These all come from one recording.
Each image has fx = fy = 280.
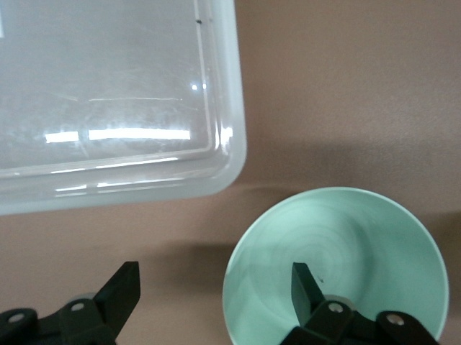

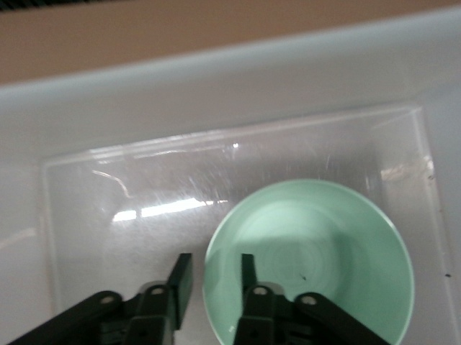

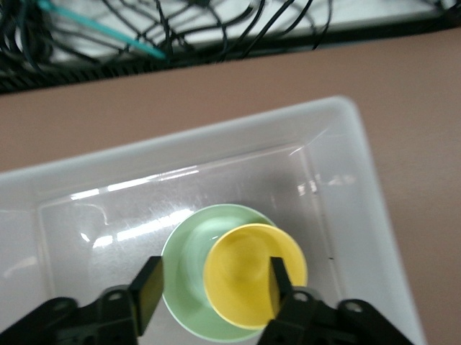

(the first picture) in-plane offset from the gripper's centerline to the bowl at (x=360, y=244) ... 9.6 cm right, then 1.3 cm up
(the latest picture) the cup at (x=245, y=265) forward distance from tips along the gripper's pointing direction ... 9.3 cm
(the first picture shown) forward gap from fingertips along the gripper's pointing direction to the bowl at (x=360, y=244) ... 2.4 cm
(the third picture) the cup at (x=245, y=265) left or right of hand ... right
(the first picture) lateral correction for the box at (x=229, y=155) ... 0.9 cm right
